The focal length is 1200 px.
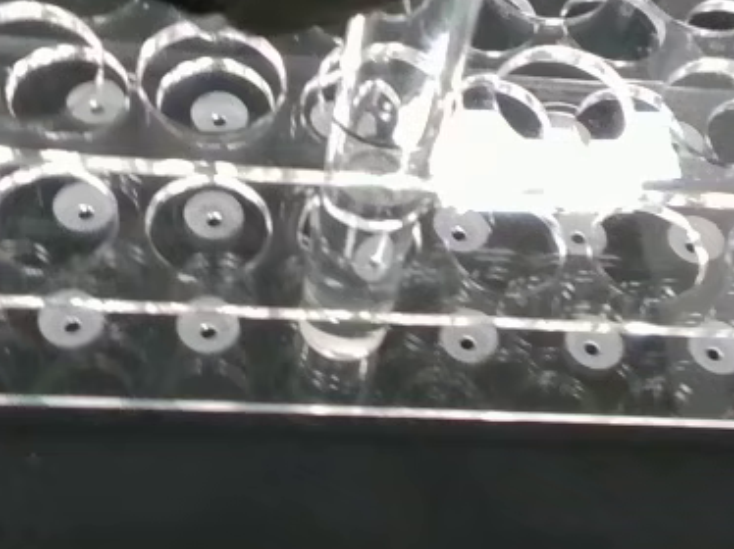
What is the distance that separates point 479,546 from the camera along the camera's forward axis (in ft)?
0.670

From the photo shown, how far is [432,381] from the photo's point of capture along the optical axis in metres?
0.218

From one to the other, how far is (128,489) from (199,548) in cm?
1.6

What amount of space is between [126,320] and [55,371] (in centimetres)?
1.5

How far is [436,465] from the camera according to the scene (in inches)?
8.32

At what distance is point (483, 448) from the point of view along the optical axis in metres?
0.214

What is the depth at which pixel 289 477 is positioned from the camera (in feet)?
0.678

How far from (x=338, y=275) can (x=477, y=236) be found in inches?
1.08

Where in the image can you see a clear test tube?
[381,161]

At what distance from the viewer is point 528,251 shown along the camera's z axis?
0.203 metres

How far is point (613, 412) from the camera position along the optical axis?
22.0cm

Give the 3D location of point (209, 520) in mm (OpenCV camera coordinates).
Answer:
(-26, 41, 201)

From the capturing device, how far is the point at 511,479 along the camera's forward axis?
21.2cm

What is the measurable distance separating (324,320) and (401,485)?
0.032m

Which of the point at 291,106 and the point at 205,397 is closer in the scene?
the point at 291,106

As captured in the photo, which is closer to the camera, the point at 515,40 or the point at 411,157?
the point at 411,157

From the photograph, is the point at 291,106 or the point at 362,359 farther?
the point at 362,359

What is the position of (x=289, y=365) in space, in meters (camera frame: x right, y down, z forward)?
(-0.014, 0.016, 0.215)
